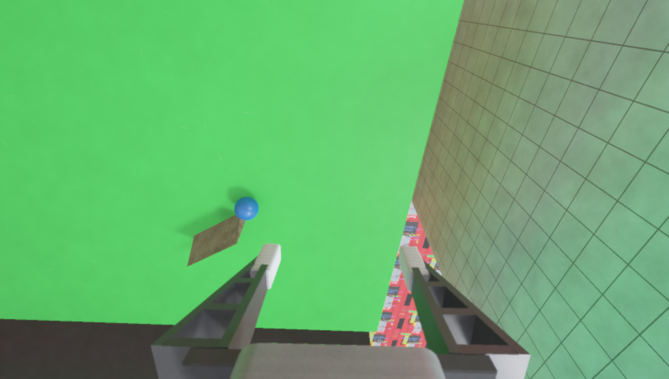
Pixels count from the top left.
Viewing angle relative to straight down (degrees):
32 deg
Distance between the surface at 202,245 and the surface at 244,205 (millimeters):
122 mm
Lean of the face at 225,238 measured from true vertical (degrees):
15 deg
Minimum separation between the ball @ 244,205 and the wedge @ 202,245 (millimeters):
12 mm
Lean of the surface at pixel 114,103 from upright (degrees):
90 deg
